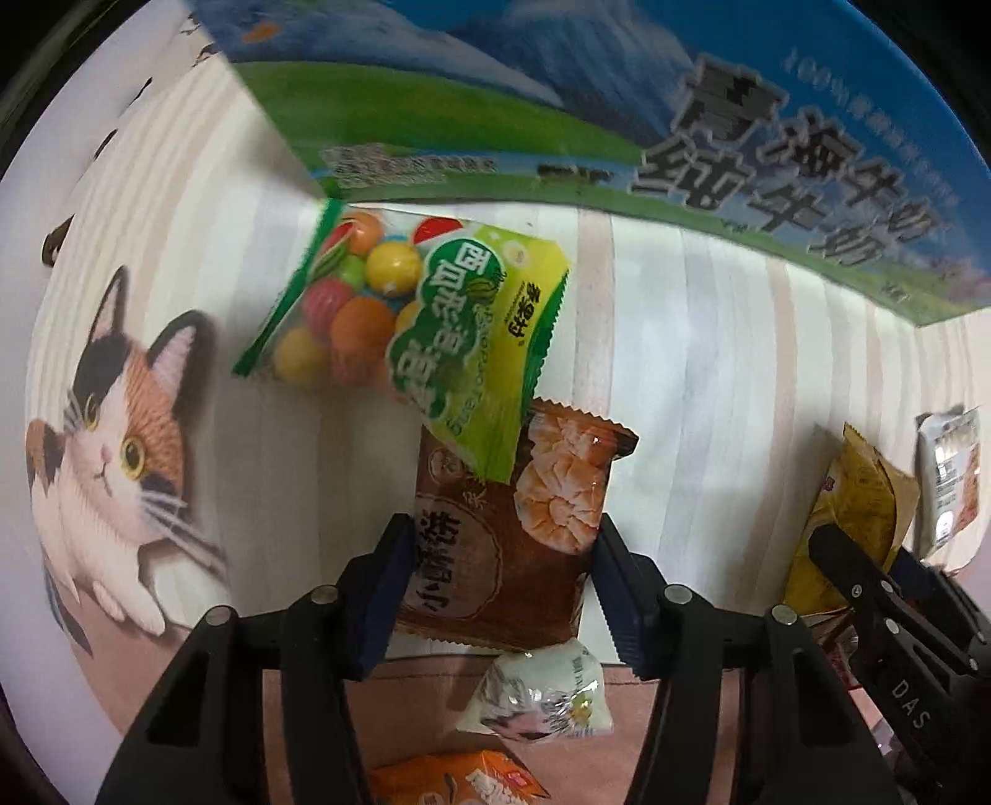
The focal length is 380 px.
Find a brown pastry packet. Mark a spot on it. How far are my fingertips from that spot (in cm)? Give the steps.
Where the fingertips would meet: pixel (498, 521), depth ≈ 13.1 cm
Brown pastry packet: pixel (503, 557), depth ≈ 10.5 cm
Ahead = object depth − fingertip depth = 10.5 − 13.1 = -2.6 cm
Right of the fingertips ≈ 0.1 cm
Down from the fingertips ≈ 0.4 cm
Total distance = √(ahead² + right² + down²) = √((-2.6)² + 0.1² + 0.4²) = 2.6 cm
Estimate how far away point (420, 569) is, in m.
0.107
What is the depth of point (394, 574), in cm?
9.1
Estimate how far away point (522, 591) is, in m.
0.107
